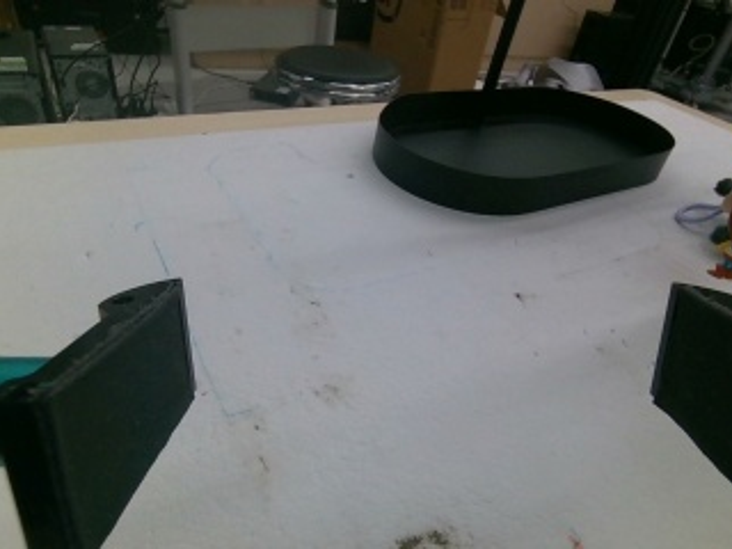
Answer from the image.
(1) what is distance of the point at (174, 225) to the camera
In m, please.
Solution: Estimated at 0.287 m.
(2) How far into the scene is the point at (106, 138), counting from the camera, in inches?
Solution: 14.6 in or so.
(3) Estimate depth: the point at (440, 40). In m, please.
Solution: It's about 1.902 m away.
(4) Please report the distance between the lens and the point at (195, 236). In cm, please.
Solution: I'd say 28.0 cm.
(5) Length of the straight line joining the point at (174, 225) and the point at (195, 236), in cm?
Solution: Just about 1.7 cm.
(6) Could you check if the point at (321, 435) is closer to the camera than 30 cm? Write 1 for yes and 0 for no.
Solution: 1
